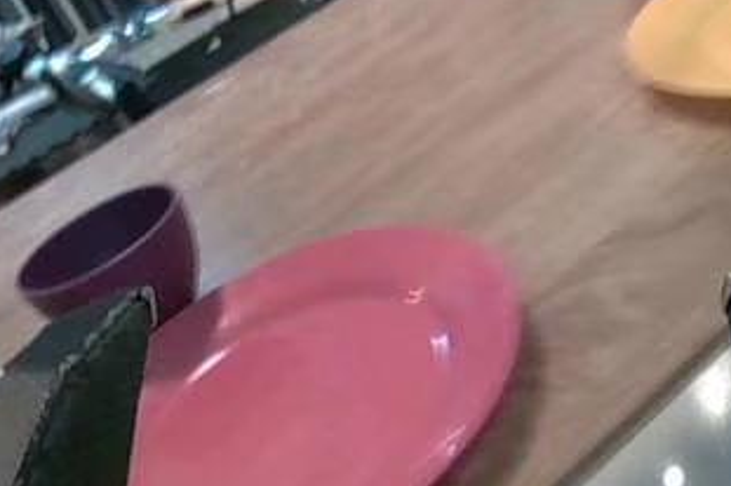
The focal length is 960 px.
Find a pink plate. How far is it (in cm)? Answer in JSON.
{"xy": [323, 386], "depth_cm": 39.3}
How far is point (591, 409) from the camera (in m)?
0.322
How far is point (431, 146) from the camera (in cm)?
57.2
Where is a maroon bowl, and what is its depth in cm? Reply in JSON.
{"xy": [113, 261], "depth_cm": 44.8}
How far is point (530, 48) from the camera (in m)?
0.643
